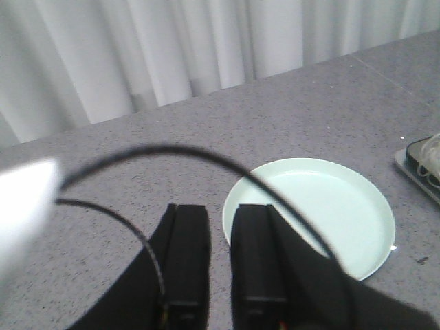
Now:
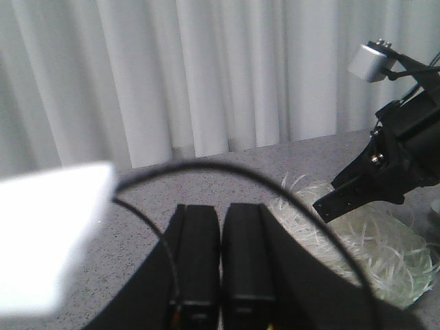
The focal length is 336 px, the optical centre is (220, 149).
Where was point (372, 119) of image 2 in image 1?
[340, 47]
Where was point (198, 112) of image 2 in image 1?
[155, 57]
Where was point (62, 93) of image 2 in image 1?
out of view
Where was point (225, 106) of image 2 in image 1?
[184, 46]
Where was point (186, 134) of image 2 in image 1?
[144, 79]
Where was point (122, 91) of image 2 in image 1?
[63, 41]
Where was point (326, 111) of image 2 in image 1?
[293, 44]
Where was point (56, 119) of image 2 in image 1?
out of view
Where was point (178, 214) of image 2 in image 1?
on the gripper
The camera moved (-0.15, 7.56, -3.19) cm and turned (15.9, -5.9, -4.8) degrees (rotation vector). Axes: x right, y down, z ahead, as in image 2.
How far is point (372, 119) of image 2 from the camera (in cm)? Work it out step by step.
Same point in image 1: (340, 47)
Lens distortion: small
Corrected for the turn = (340, 47) rotated by (-15.9, 5.9, 4.8) degrees = (379, 153)
Shift in y = 153 - 119 = 34 px
Pixels from centre = 153 - 149 = 4 px
Depth = (focal length · move down - pixels from centre · move ahead) / shift = (336 · 7.56 - 4 · (-3.19)) / 34 = (2540.16 - (-12.76)) / 34 = 2552.92 / 34 = 75.1 cm
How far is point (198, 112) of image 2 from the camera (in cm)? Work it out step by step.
Same point in image 1: (155, 57)
Lens distortion: small
Corrected for the turn = (155, 57) rotated by (-15.9, 5.9, 4.8) degrees = (196, 150)
Shift in y = 150 - 112 = 38 px
Pixels from centre = 150 - 149 = 1 px
Depth = (focal length · move down - pixels from centre · move ahead) / shift = (336 · 7.56 - 1 · (-3.19)) / 38 = (2540.16 - (-3.19)) / 38 = 2543.35 / 38 = 66.9 cm
